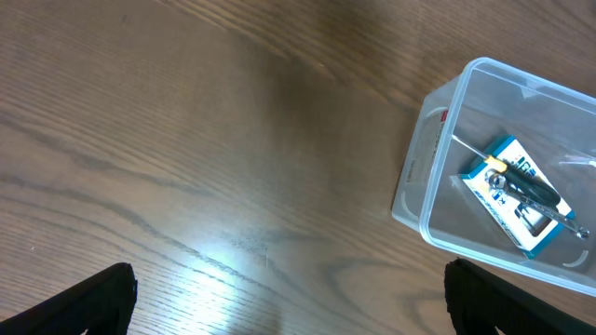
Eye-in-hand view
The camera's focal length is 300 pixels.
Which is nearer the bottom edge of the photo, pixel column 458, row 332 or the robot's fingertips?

pixel column 458, row 332

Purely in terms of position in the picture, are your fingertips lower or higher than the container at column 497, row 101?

lower

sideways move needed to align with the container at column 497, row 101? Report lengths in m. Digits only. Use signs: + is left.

-0.250

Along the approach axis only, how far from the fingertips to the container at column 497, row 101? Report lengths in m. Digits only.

0.308

